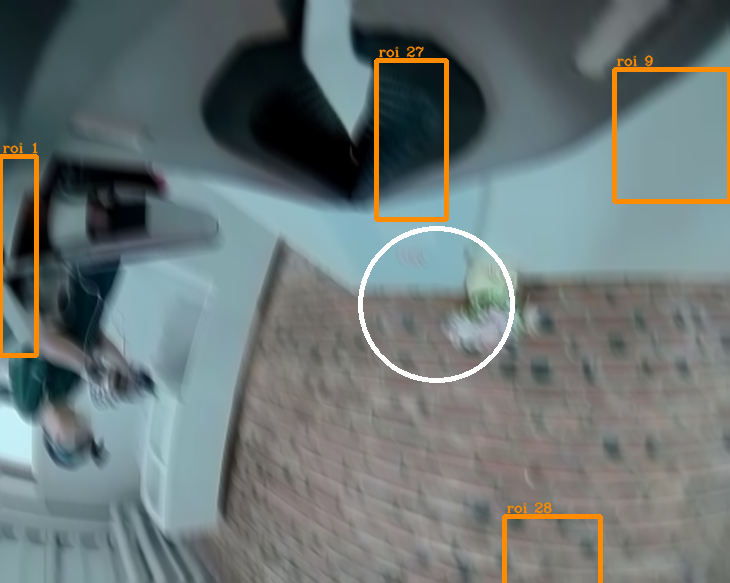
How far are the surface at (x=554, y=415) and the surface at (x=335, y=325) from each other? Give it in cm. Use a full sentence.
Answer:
The vector from the surface at (x=554, y=415) to the surface at (x=335, y=325) has a length of 71.3cm.
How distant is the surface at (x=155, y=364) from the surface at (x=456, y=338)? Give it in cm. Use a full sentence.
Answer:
The direct distance between the surface at (x=456, y=338) and the surface at (x=155, y=364) works out to 168.2cm.
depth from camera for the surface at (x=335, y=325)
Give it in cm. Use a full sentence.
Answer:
The picture puts the surface at (x=335, y=325) at a depth of 83.7cm.
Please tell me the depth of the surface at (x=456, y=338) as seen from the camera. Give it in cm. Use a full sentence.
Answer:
Looking through the camera, the surface at (x=456, y=338) is about 51.9cm away.
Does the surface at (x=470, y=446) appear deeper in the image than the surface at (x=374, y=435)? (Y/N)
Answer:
N
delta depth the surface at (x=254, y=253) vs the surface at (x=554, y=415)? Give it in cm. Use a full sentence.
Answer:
The difference in camera distance, the surface at (x=254, y=253) minus the surface at (x=554, y=415), is 68.3cm.
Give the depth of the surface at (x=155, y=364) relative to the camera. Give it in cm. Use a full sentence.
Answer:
The depth of the surface at (x=155, y=364) is 110.1cm.
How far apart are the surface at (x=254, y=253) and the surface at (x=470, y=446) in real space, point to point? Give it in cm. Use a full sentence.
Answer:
The surface at (x=254, y=253) and the surface at (x=470, y=446) are 115.2cm apart.
